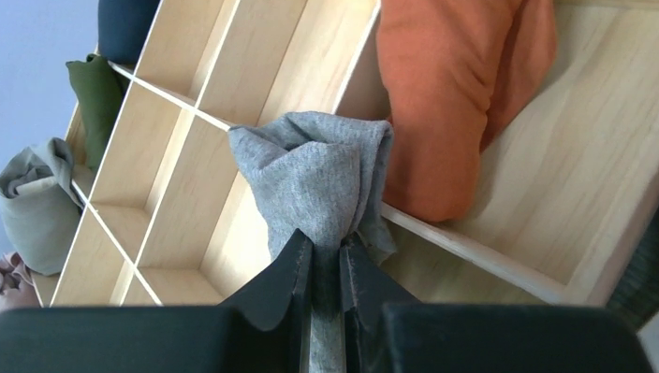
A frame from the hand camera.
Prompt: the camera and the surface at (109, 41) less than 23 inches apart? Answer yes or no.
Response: yes

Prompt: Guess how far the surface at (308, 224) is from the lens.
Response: 5.0 inches

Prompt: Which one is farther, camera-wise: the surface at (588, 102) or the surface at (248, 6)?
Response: the surface at (248, 6)

